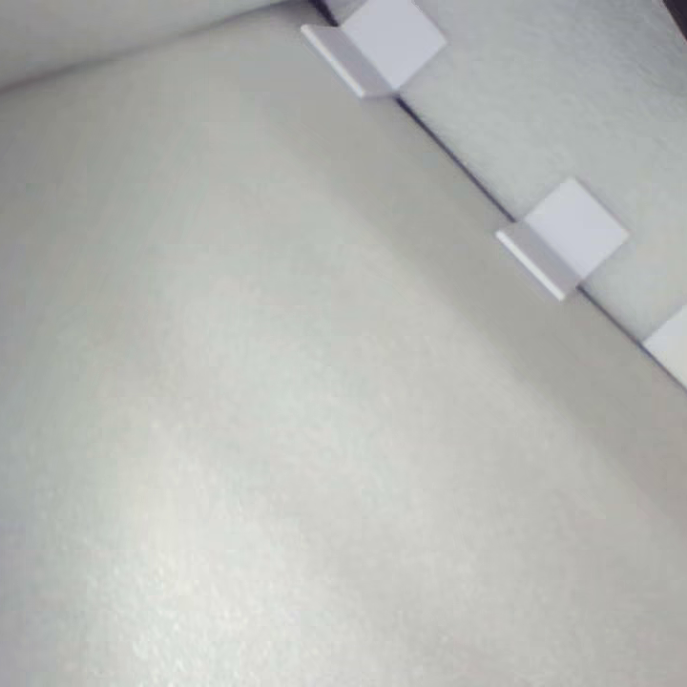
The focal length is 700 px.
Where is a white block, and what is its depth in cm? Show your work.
Location: (570, 235)
Opposite edges: (536, 207), (595, 268)
Span in the image = √((595 − 536)² + (268 − 207)²) = 85 px
Physical span ≈ 7.6 cm
Distance from the camera = focal length × physical span ÷ span in the image = 700 × 7.6 ÷ 85 = 62.6 cm
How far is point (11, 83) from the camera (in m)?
0.45
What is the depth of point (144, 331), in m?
0.41
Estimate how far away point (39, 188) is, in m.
0.43
